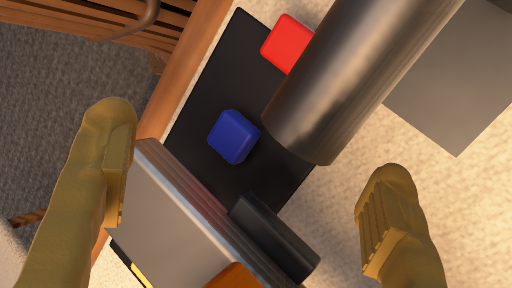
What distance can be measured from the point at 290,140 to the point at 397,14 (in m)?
0.042

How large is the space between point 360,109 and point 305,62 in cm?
2.0

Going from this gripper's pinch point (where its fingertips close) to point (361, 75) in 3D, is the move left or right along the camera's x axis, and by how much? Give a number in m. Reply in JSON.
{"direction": "right", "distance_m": 0.028}

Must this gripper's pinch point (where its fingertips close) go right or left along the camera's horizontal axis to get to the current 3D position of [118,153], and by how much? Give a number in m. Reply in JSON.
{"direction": "left", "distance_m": 0.039}

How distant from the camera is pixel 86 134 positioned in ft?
0.345

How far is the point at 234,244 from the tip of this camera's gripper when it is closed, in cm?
10.7

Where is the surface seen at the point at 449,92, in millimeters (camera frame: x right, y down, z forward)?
(145, -39, 256)

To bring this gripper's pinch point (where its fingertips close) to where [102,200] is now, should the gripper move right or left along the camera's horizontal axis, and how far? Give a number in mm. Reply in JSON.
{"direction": "left", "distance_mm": 40}

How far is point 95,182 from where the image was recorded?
0.089 m

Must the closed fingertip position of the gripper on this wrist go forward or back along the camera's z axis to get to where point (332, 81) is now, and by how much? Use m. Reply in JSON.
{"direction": "back", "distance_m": 0.045}

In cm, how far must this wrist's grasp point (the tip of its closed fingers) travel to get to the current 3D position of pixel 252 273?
10.8

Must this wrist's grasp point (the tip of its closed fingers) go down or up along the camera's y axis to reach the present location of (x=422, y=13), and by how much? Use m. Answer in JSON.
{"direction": "up", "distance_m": 0.039}

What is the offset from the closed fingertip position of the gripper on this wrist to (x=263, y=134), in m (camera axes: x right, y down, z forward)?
(0.008, -0.017, 0.196)

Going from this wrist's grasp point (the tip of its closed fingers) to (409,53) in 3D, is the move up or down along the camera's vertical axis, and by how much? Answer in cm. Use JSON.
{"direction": "up", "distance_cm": 3.1}

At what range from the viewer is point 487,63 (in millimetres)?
243

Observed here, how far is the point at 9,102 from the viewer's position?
1.921 m

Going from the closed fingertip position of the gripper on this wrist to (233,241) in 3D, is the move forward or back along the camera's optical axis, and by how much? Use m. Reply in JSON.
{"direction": "forward", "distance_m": 0.090}

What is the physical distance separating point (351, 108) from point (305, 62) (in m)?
0.018

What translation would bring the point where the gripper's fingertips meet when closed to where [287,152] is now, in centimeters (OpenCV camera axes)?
(3.0, 0.1, 18.7)

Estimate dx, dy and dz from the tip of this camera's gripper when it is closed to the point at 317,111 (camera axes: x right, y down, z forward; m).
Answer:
(0.018, -0.016, -0.042)
